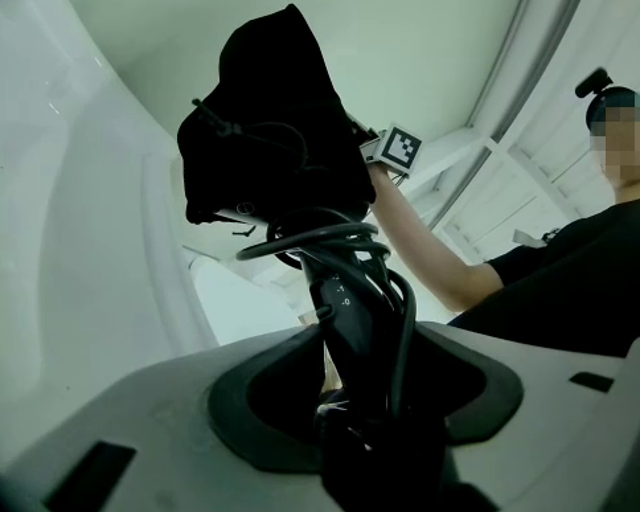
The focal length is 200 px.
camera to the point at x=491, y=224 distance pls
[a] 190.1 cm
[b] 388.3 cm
[a] 190.1 cm
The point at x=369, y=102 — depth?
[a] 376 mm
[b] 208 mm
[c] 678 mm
[c] 678 mm
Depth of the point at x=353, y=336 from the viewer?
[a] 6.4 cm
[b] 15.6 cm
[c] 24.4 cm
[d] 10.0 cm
[d] 10.0 cm
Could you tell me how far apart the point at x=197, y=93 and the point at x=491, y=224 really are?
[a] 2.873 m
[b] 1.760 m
[a] 2.873 m
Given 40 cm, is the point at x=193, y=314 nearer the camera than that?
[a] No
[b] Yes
[b] Yes
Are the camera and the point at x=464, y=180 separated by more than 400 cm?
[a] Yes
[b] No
[b] No
